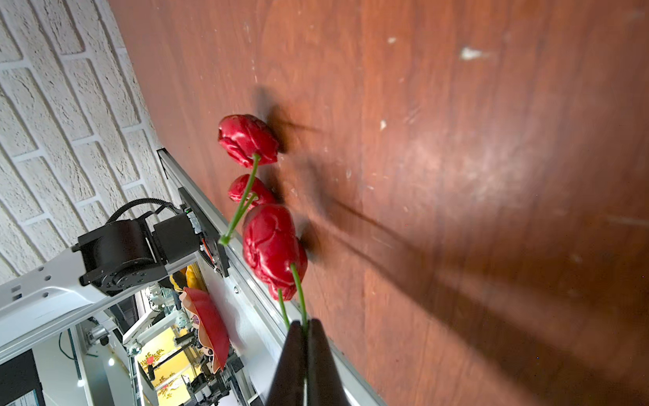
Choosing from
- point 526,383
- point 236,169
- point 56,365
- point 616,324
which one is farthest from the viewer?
point 56,365

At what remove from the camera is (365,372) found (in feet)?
0.503

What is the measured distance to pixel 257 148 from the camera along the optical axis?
11.9 cm

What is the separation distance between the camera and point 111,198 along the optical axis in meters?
0.580

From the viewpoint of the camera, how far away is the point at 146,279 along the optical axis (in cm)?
36.7

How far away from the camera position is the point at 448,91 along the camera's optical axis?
0.061m

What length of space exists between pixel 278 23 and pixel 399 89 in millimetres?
60

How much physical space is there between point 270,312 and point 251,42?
0.244 metres

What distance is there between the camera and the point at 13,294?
29.7cm

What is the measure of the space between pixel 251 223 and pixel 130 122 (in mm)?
619

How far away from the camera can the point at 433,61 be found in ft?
0.200

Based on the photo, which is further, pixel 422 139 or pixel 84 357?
pixel 84 357

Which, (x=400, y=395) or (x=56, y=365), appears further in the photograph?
(x=56, y=365)

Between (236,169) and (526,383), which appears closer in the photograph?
(526,383)

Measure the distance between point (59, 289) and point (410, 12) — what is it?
447 millimetres

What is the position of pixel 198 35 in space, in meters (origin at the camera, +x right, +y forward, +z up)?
(-0.085, 0.162, 0.105)

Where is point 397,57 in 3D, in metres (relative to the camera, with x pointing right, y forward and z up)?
(0.019, 0.067, 0.035)

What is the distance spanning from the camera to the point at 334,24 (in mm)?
78

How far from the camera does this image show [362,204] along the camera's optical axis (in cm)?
10.0

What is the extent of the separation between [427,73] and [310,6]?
0.046m

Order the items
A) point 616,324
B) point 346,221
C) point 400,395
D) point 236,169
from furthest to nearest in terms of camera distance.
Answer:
1. point 236,169
2. point 400,395
3. point 346,221
4. point 616,324

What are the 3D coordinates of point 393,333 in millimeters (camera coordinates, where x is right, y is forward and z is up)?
(28, 117, -51)

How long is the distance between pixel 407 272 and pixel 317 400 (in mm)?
48
